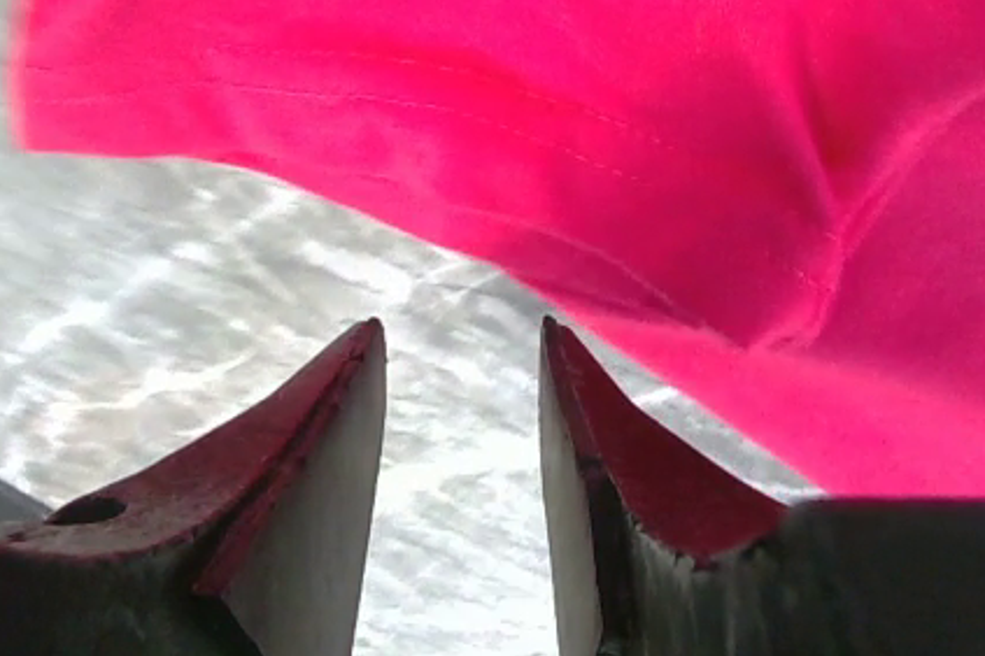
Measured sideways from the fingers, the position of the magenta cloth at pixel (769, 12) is 44 millimeters to the right.
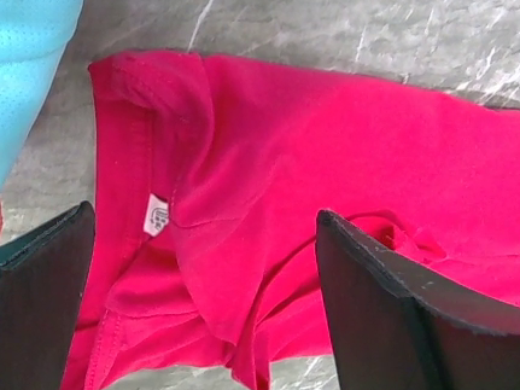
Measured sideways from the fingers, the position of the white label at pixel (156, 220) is 31 millimeters to the left.
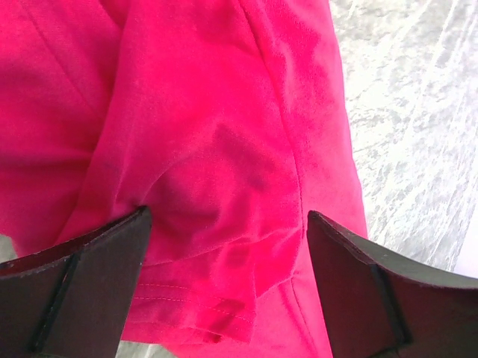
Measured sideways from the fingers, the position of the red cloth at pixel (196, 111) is 14 millimeters to the left.
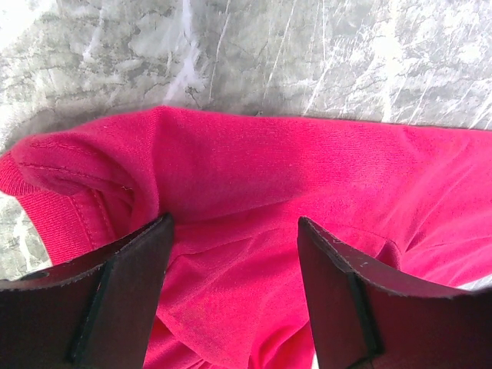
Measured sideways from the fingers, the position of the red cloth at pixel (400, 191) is 116 millimeters to the right.
